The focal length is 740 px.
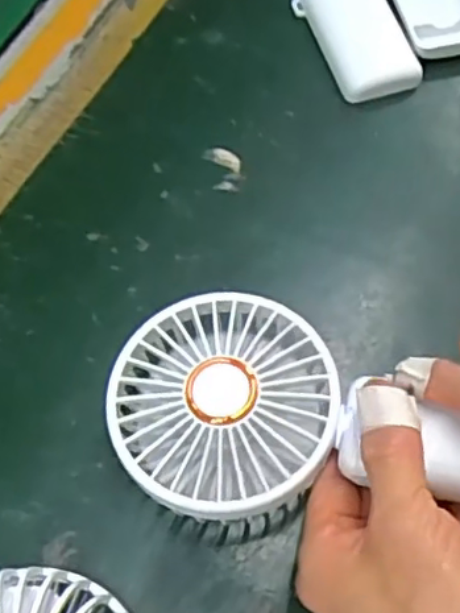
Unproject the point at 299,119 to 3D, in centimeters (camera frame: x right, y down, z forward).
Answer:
(3.7, -9.8, 39.1)

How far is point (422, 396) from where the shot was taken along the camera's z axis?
262mm

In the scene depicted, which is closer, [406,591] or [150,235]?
[406,591]

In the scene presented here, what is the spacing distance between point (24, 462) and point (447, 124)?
0.268m

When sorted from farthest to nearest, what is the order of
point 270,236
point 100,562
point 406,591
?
point 270,236, point 100,562, point 406,591

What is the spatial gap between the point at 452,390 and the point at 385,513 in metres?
0.051

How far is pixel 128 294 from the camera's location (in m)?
0.345

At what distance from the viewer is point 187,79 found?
400 mm

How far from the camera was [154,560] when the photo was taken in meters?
0.292

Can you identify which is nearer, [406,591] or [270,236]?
[406,591]

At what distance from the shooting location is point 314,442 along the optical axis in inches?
10.45

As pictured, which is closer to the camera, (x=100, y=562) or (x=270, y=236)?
(x=100, y=562)

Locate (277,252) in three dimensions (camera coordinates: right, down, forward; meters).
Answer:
(0.023, -0.025, 0.353)

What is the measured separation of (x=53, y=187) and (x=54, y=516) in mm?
160

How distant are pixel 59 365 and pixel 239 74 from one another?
18.5cm

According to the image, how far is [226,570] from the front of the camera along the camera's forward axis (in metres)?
0.290

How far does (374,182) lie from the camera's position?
37.2cm

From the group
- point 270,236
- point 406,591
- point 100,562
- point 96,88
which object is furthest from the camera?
point 96,88

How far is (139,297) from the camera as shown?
344mm

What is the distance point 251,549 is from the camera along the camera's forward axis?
293 millimetres

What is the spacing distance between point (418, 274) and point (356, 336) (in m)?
0.045

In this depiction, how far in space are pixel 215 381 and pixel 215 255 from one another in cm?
9.3

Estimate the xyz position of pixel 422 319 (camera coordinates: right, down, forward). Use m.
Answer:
(0.088, 0.006, 0.338)
